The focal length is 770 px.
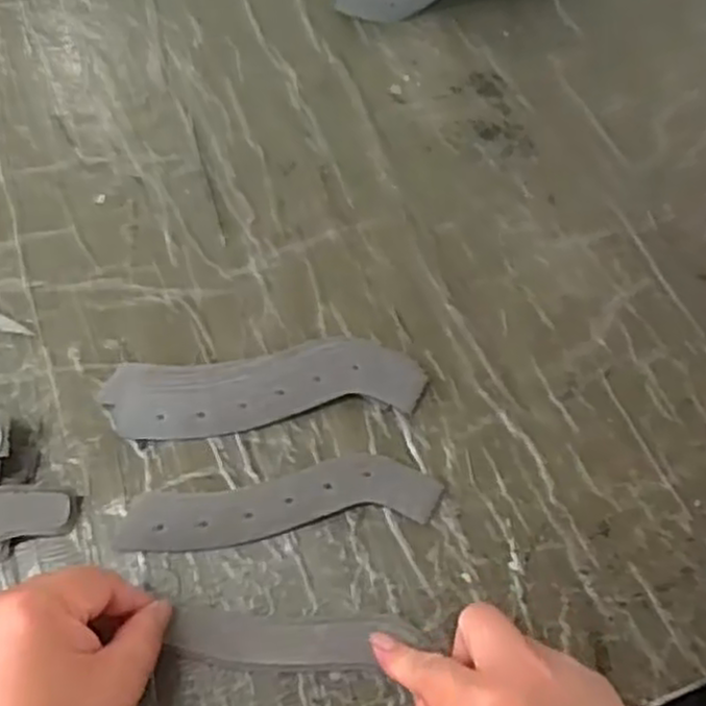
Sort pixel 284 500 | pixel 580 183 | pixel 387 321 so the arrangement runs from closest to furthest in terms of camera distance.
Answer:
pixel 284 500 → pixel 387 321 → pixel 580 183

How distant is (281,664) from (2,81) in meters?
0.417

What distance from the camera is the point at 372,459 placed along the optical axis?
420 millimetres

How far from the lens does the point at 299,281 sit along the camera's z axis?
0.470 metres

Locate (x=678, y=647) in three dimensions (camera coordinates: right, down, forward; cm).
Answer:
(15.9, 14.5, 39.3)

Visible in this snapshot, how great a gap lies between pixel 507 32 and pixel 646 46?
98mm

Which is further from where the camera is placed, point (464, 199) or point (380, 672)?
point (464, 199)

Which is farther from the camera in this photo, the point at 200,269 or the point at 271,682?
the point at 200,269

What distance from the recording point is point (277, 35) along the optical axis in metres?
0.558

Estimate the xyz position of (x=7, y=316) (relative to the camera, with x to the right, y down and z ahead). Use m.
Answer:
(-0.203, -0.021, 0.441)

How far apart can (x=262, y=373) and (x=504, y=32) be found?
326 mm

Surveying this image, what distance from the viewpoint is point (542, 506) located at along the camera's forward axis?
1.381 feet

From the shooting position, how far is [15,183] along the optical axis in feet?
1.577

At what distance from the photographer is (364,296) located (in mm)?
467

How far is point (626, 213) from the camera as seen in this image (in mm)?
510

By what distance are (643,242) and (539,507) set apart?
0.625 feet

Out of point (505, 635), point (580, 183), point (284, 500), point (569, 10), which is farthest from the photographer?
point (569, 10)

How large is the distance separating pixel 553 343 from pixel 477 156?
0.463 ft

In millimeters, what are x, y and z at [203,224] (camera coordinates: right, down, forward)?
(-94, -80, 482)

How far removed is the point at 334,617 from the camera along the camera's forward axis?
0.385m

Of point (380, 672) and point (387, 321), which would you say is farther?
point (387, 321)

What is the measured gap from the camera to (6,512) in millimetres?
375

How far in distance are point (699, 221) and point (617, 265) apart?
6.8 cm
